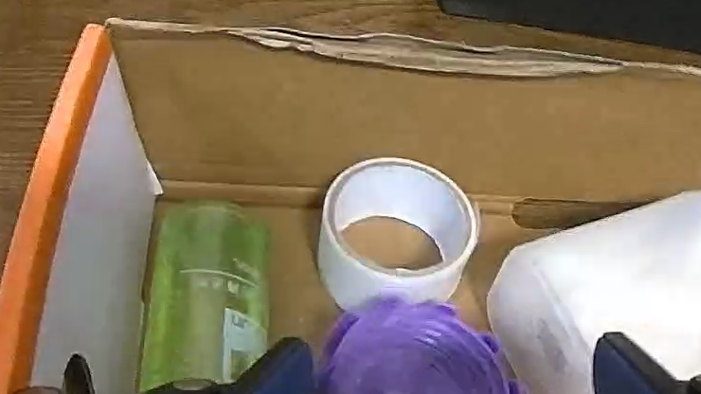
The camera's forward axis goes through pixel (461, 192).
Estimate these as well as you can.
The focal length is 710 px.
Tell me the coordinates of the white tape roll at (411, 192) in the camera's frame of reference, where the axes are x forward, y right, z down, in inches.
(8.5, -0.5, 0.2)
